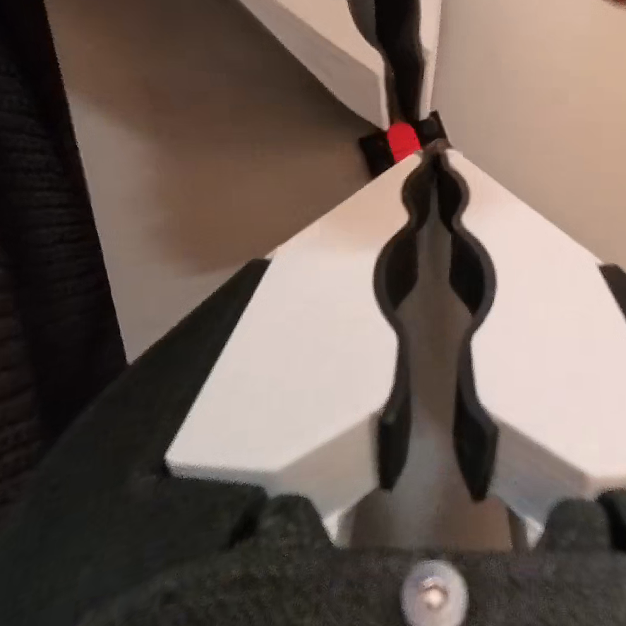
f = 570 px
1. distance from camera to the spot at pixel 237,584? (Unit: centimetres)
Approximately 6 cm.
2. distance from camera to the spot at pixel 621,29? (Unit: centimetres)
Approximately 13 cm.
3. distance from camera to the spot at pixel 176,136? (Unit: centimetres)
Approximately 18 cm.
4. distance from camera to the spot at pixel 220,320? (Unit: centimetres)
Approximately 9 cm.
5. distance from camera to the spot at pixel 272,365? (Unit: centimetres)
Approximately 8 cm.
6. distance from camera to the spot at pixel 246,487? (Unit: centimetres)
Approximately 7 cm.
